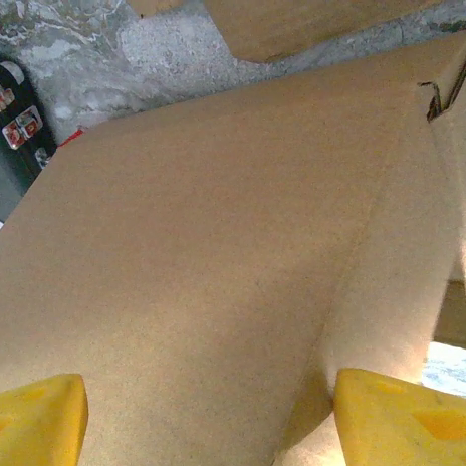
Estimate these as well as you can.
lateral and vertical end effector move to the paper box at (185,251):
9 mm to the left, then 7 mm up.
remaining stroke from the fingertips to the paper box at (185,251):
60 mm.
